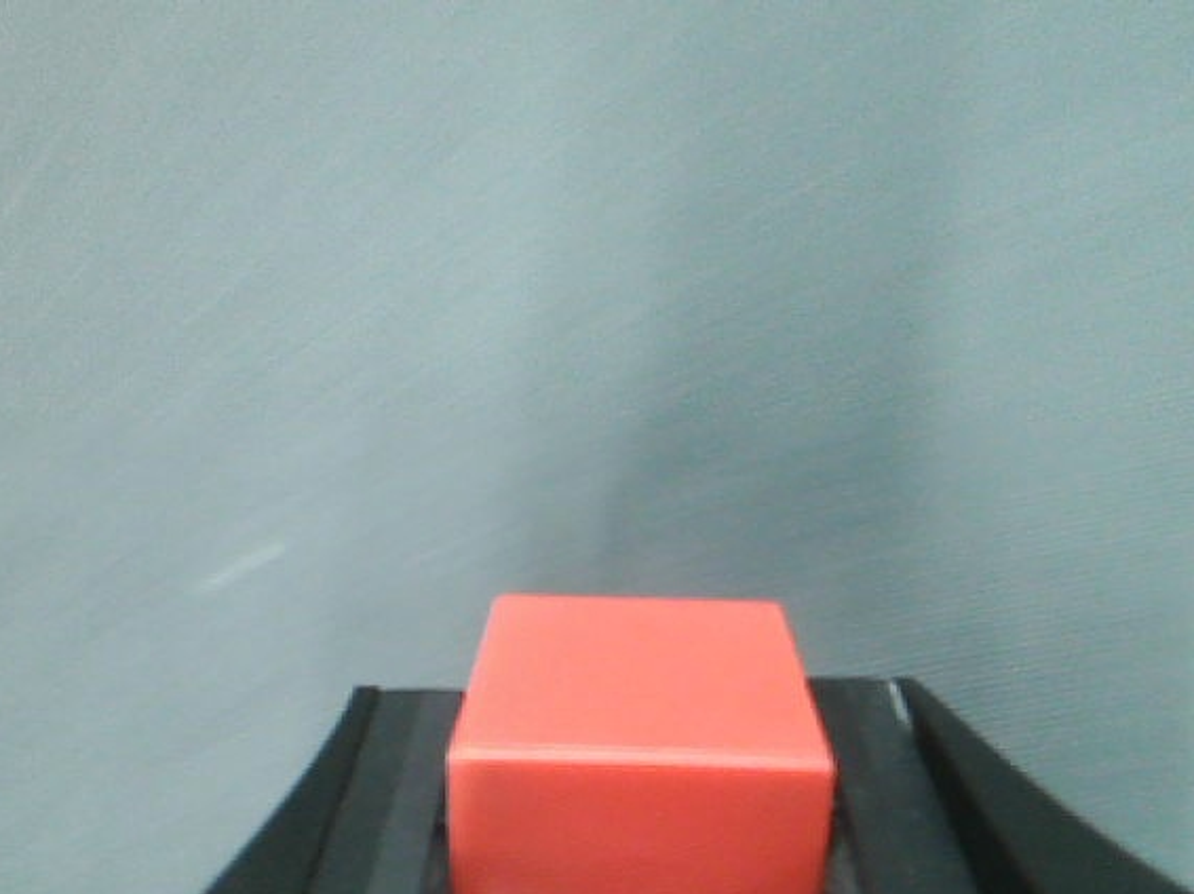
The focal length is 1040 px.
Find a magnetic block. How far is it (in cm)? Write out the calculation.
Location: (644, 760)
Edge pixels: (450, 803), (830, 803)
Apparent span = 830 - 450 = 380 px
Physical span ~ 3.3 cm
Distance = focal length * physical span / apparent span = 1040 * 3.3 / 380 = 9.0 cm
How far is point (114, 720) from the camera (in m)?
0.221
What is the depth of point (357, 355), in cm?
23.5
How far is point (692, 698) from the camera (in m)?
0.099
